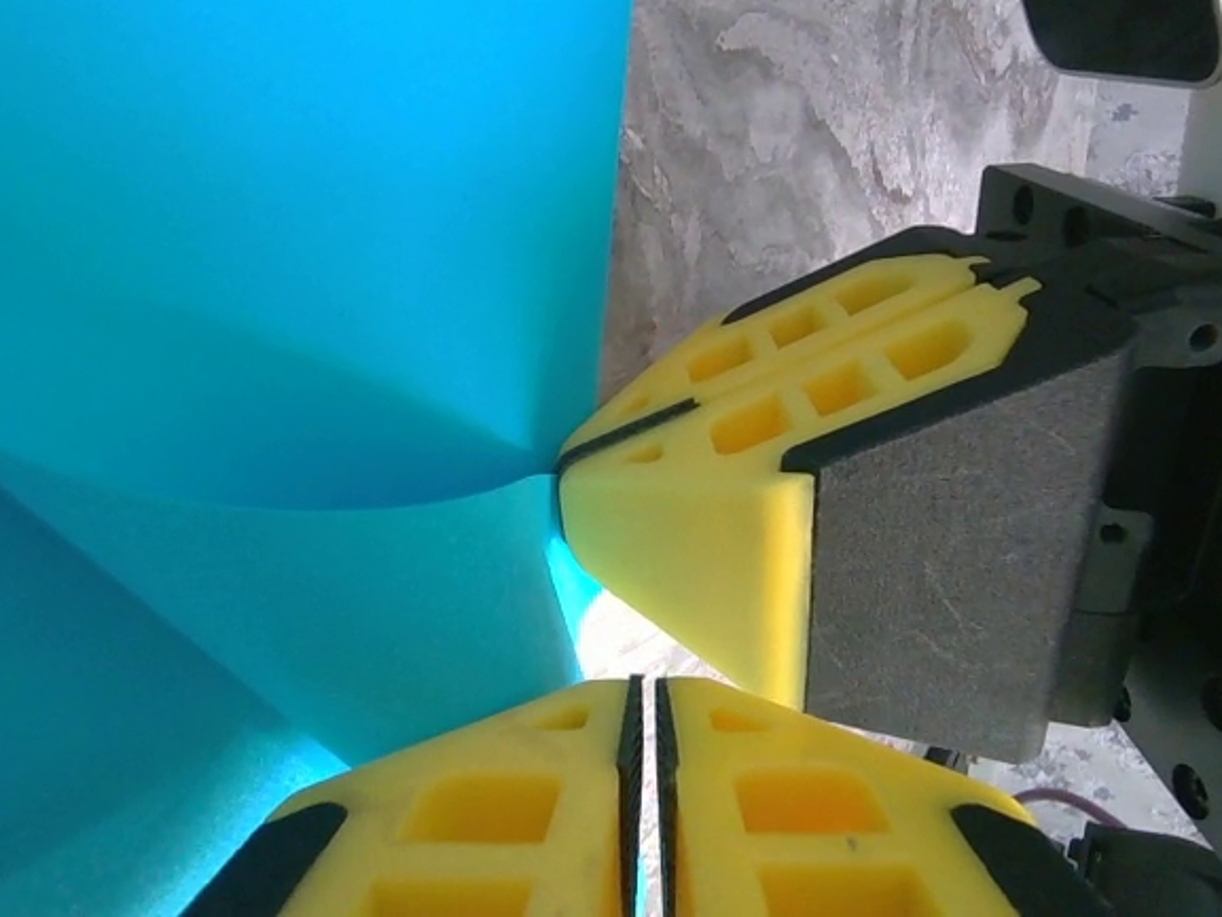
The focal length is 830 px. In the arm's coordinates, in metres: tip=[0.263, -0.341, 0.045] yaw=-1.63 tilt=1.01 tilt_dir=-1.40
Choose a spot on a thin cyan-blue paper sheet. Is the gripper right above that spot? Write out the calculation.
Thin cyan-blue paper sheet: pixel (284, 153)
Where the gripper would land: (466, 650)
Error right in the image ≈ -0.018 m
Error up in the image ≈ 0.062 m
Image right, in the arm's axes = (cos(yaw), sin(yaw)) = (cos(-1.63), sin(-1.63)) = (-0.059, -0.998)
Image up, in the arm's axes = (-sin(yaw), cos(yaw)) = (0.998, -0.059)
Move = error right × image right + error up × image up = -0.018 × (-0.059, -0.998) + 0.062 × (0.998, -0.059) = (0.063, 0.014) m
Goal = tip + move = (0.263, -0.341) + (0.063, 0.014) = (0.326, -0.327) m
Distance to move = √(0.063² + 0.014²) = 0.065 m
Lined up (within 0.02 m)? 0.065 ≥ 0.02, so no
